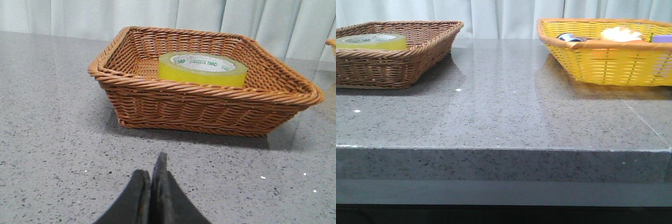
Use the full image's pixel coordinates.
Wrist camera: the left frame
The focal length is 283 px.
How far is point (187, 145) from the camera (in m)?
0.300
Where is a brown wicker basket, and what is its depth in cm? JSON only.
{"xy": [201, 107], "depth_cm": 28.5}
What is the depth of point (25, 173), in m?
0.234
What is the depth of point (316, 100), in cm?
27.0
